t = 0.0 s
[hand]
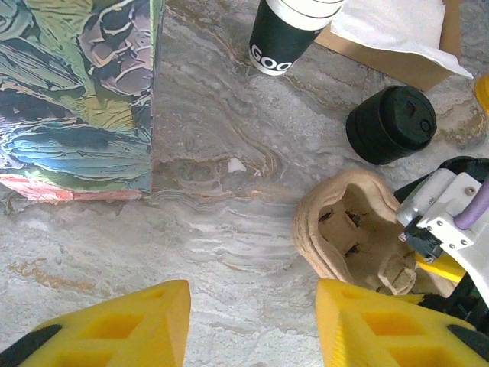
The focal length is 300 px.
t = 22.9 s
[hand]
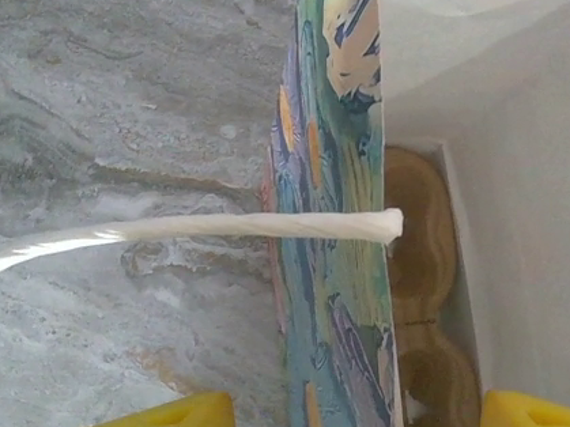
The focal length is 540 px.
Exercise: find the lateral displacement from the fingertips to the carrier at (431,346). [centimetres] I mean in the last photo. 4.6 centimeters to the right.
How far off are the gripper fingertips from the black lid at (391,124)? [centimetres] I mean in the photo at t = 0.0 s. Approximately 31.9 centimeters.
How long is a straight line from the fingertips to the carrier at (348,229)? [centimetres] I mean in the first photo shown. Approximately 25.5 centimeters.
